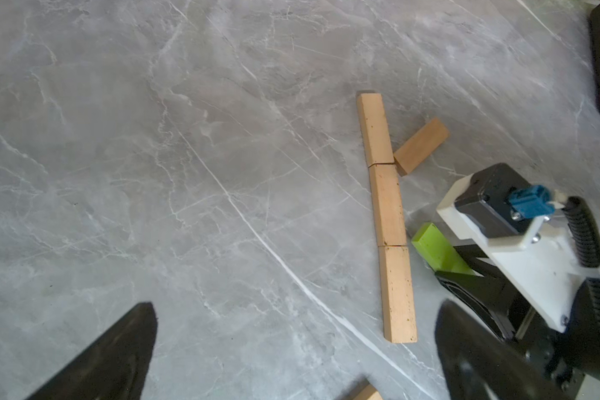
How big is the gap between the gripper tips and the green block at column 436, row 248? Use centimeters.
Answer:
Approx. 22.6 centimetres
how far is the smooth plain-wood plank at column 370, row 101 in front of gripper along the direction its pointing
Use centimeters.
Answer:
Approx. 24.4 centimetres
How far left or right of the fingertips is the smooth plain-wood plank at column 370, row 101? Use centimeters.
Answer:
Right by 8.4 centimetres
